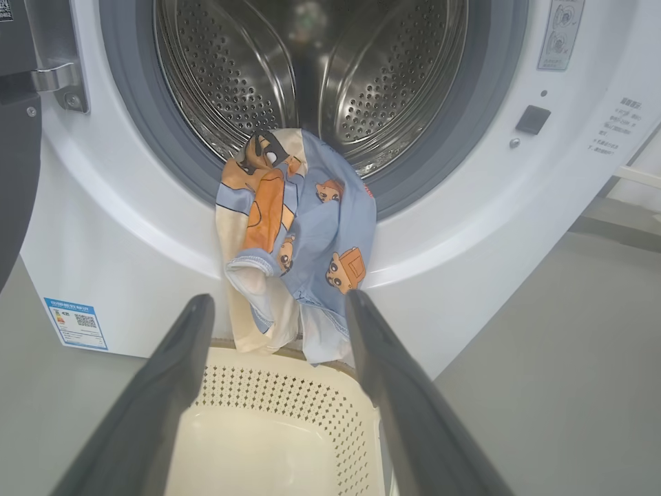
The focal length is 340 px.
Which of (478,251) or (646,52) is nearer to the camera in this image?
(646,52)

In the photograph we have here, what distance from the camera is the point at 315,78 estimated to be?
0.613 meters

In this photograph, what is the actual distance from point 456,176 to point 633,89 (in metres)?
0.143

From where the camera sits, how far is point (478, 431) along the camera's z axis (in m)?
0.571

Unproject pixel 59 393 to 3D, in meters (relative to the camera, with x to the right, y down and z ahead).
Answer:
(-0.394, 0.213, 0.430)

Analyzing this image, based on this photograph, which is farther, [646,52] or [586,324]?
[586,324]

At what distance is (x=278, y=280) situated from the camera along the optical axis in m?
0.351

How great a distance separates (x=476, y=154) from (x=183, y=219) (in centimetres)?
30.1

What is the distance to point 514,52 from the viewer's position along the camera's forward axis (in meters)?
0.282

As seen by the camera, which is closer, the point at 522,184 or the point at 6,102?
the point at 6,102

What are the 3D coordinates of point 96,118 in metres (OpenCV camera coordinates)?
(-0.212, -0.118, 0.285)

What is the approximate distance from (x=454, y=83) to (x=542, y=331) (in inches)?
28.90

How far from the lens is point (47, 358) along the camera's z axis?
460 millimetres

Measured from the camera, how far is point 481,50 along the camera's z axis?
0.931ft

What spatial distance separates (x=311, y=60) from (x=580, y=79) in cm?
42.6

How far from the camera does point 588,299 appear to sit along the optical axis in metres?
1.006

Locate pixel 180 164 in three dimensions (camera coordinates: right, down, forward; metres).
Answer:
(-0.145, -0.081, 0.314)

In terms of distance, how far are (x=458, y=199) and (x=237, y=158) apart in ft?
0.843

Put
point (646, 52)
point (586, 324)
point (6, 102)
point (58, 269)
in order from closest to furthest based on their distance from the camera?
point (6, 102) < point (646, 52) < point (58, 269) < point (586, 324)

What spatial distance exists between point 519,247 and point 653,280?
1223 mm

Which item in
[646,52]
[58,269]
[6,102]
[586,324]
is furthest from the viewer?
[586,324]

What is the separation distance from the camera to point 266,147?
0.427 m

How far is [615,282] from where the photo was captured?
3.700 feet
